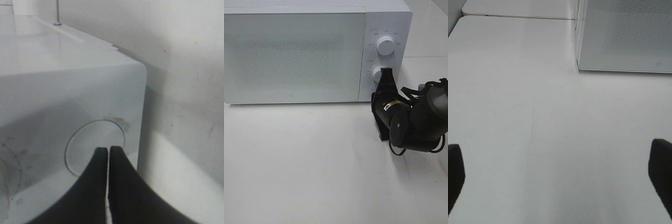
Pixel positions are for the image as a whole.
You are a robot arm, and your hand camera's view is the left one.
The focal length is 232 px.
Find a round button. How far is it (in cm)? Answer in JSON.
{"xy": [81, 151], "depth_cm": 13.0}
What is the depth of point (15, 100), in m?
0.105
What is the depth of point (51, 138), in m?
0.120
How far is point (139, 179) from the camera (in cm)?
8.6
